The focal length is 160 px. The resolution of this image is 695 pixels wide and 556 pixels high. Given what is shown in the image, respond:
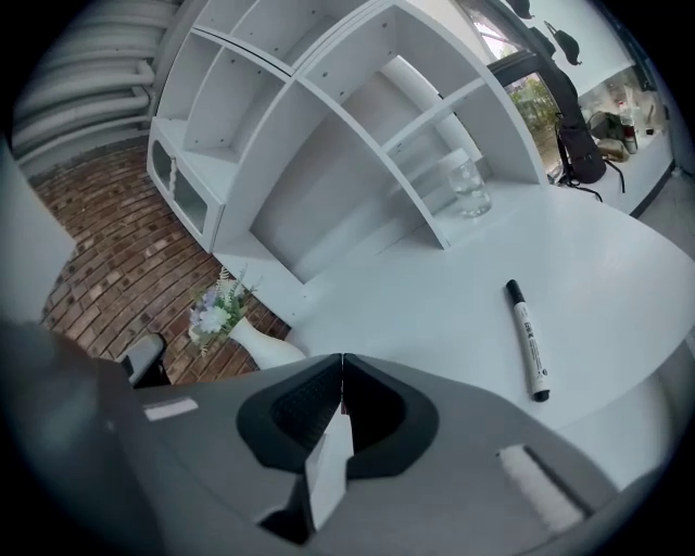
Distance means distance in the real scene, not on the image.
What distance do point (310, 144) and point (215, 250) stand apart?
0.589m

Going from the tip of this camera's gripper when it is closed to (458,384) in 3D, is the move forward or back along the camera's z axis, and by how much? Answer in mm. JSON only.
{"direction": "back", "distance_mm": 49}

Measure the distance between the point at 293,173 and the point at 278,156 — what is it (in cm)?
16.2

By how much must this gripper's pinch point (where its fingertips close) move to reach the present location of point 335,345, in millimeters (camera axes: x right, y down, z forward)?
(-19, 118, 270)

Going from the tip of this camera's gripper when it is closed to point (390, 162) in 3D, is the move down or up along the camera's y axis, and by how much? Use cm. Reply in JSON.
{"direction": "up", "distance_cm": 27.2}

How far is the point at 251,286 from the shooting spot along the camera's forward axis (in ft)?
2.201

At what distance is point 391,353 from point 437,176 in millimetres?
613

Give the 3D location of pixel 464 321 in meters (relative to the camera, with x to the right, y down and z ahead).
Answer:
(0.161, 0.064, 0.190)

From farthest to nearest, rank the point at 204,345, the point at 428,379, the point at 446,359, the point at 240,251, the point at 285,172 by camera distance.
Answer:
the point at 240,251 > the point at 285,172 > the point at 204,345 > the point at 446,359 > the point at 428,379

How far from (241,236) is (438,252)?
0.847 metres

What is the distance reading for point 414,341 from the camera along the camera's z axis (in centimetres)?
23.1

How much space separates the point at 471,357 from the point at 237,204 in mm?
720

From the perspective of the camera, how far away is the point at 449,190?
1.461 ft

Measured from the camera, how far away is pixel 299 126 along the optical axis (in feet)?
1.236

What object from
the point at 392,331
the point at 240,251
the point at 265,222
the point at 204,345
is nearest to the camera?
the point at 392,331

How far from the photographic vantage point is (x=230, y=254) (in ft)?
2.145

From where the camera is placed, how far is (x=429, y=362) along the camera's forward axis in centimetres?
18.6

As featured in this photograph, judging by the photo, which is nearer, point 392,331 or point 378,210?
point 392,331

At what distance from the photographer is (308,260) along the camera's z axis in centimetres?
86.3

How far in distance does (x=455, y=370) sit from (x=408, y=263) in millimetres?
302

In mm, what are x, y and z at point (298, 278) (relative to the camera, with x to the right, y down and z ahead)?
(-286, 20, 961)

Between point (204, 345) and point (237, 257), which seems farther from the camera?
point (237, 257)

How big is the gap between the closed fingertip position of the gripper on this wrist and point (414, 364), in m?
0.155

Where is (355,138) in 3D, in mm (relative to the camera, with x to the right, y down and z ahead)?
(35, -490, 486)

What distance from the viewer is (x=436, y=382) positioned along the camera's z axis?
0.207 ft

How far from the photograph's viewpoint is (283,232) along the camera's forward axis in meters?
0.797

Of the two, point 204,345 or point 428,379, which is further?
point 204,345
